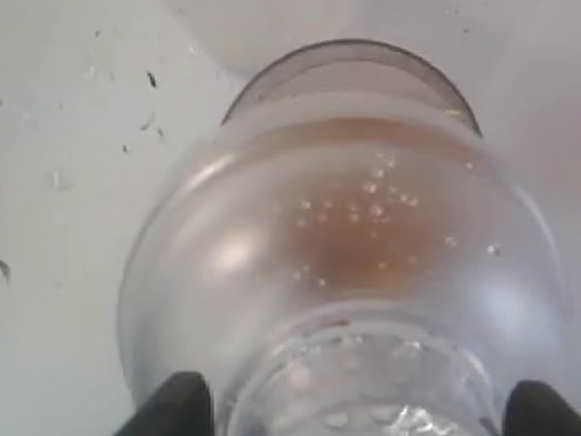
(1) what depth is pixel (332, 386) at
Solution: It's about 4.7in away.
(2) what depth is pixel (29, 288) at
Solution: It's about 16.2in away.
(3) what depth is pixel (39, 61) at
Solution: It's about 16.9in away.
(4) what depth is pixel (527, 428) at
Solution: It's about 4.1in away.
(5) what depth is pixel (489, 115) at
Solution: It's about 15.3in away.
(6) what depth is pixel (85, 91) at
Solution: It's about 16.6in away.
